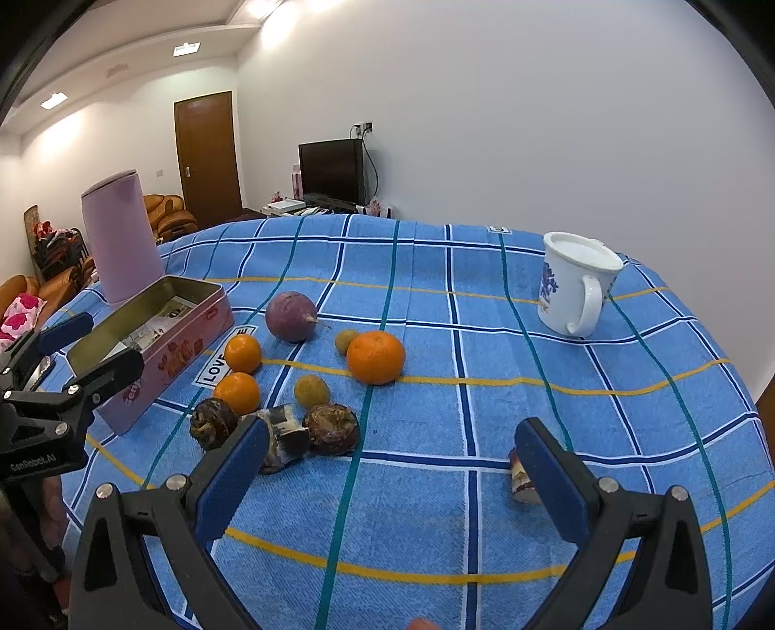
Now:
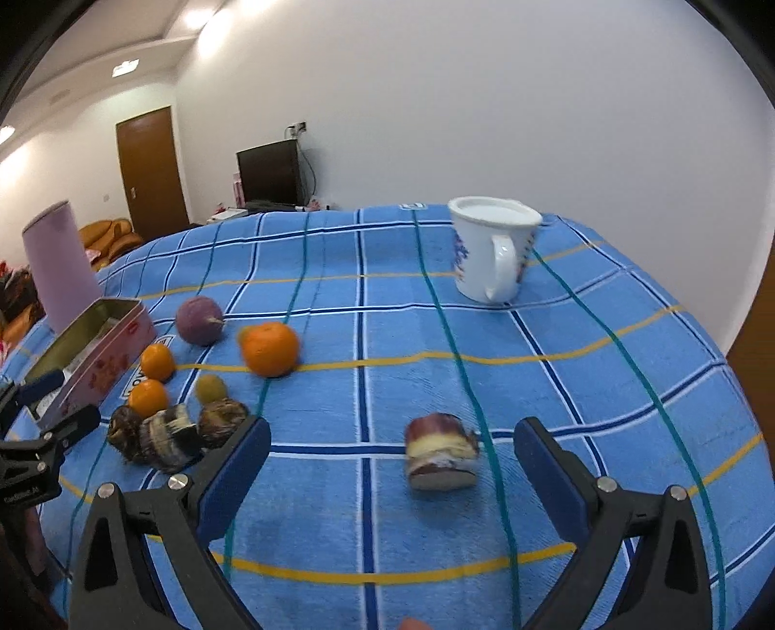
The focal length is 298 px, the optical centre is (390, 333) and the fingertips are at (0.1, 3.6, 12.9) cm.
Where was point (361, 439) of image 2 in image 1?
[467, 453]
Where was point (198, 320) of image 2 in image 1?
[293, 316]
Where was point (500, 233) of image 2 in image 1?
[589, 274]
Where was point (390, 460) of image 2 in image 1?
[492, 474]
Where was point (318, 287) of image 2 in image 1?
[410, 298]
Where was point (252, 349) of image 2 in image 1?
[359, 355]
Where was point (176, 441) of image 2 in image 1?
[282, 443]
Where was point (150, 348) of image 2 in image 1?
[235, 338]
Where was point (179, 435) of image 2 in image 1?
[288, 438]
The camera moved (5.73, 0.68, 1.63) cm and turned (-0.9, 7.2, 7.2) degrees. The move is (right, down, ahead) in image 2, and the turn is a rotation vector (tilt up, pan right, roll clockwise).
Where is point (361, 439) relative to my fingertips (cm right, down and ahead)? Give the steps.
Same point in image 1: (467, 453)
Lens distortion: too large to triangulate
Estimated depth ~ 18.0 cm
Right of the camera ~ -1.9 cm
Down from the camera ~ 6.7 cm
From the fingertips = (right, down, depth) - fingertips = (-1.9, 6.7, 18.0) - (0.1, 3.6, 12.9) = (-2.0, 3.1, 5.1) cm
Would closing now pinch that exact spot? no
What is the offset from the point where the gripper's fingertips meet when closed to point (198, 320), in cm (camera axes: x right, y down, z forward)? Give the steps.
Same point in image 1: (293, 316)
Lens distortion: too large to triangulate
Estimated depth ~ 23.7 cm
Right of the camera ~ -18.0 cm
Down from the camera ~ -1.3 cm
From the fingertips = (right, down, depth) - fingertips = (-18.0, -1.3, 23.7) - (0.1, 3.6, 12.9) = (-18.1, -4.9, 10.8) cm
Would closing now pinch that exact spot? no
